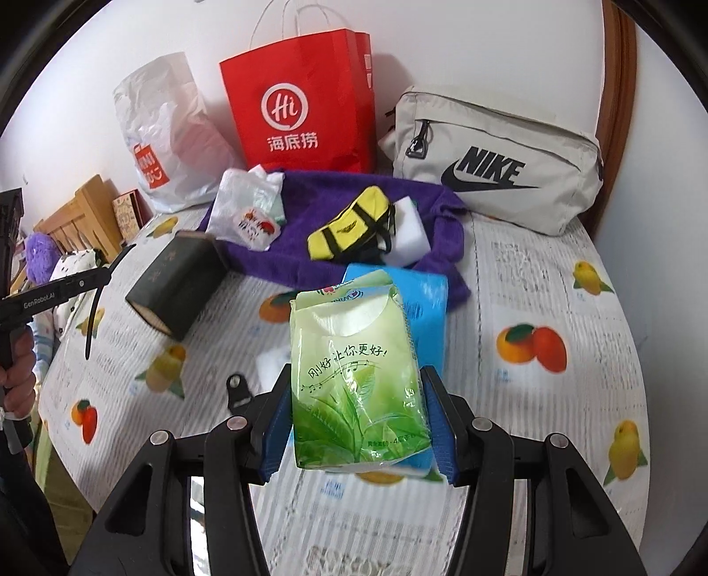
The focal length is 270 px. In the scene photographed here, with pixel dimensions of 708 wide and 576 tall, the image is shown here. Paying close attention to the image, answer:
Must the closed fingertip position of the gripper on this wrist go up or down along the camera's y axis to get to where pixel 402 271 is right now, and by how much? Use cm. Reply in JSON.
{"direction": "up", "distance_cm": 6.1}

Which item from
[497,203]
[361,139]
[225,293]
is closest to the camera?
[225,293]

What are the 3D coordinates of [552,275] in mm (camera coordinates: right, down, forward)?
(245, -33, 284)

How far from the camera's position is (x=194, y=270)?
265 millimetres

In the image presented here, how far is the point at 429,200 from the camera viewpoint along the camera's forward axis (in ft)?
1.195

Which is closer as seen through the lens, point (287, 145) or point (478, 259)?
point (478, 259)

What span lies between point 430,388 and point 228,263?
1.001 feet

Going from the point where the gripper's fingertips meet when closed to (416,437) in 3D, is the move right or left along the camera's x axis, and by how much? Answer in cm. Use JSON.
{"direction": "right", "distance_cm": 2.0}

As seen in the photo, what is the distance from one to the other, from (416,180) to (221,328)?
1.086 ft

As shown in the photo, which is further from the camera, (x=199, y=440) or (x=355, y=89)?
(x=355, y=89)

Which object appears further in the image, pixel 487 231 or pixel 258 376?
pixel 487 231

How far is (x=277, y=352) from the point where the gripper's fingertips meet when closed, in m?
0.147

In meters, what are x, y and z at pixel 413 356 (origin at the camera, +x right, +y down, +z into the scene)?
(0.021, 0.022, 0.106)

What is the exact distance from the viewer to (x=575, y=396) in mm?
188

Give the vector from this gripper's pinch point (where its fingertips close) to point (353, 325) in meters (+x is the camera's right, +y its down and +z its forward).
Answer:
(-0.004, -0.027, -0.020)

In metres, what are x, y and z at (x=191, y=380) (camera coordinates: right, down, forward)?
(-0.173, 0.081, 0.233)

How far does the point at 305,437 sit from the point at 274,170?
18.23 inches

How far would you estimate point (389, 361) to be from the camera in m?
0.102

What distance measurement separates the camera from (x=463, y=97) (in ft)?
0.955

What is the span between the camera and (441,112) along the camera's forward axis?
12.32 inches

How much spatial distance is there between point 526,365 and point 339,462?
0.687 feet

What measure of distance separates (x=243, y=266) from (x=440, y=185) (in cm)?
29.2

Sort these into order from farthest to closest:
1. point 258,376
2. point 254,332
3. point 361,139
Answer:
point 361,139 > point 254,332 > point 258,376

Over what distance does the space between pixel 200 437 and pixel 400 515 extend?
159 mm

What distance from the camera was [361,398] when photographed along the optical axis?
96 millimetres

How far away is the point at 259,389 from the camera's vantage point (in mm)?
227

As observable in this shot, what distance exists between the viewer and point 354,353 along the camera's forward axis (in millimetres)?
103
